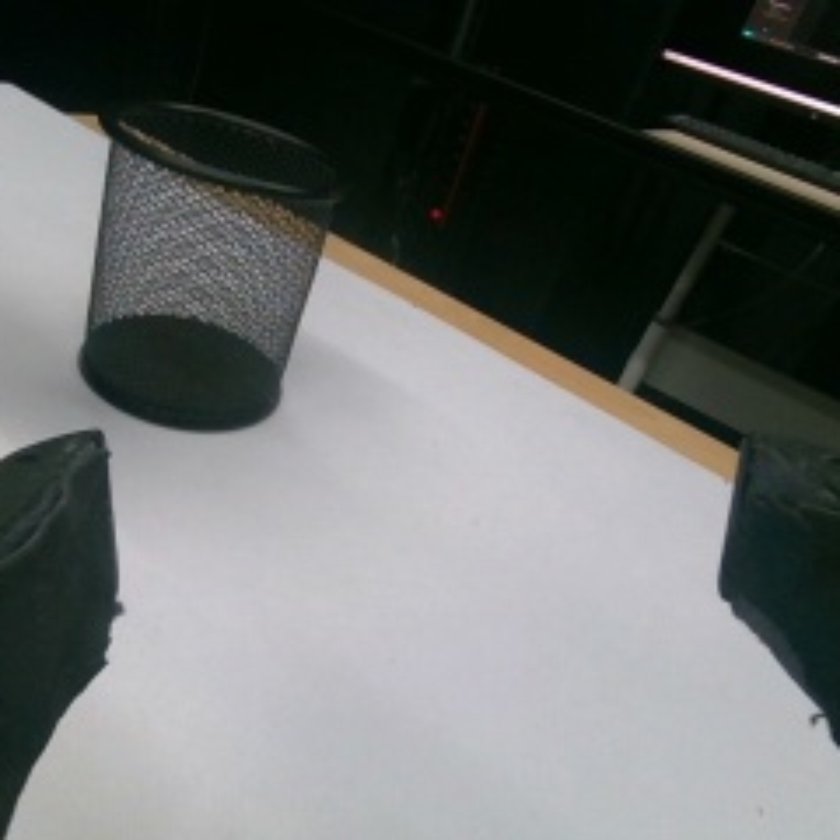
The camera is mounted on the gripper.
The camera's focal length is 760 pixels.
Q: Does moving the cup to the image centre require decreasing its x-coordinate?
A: no
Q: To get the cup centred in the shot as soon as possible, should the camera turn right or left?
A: left
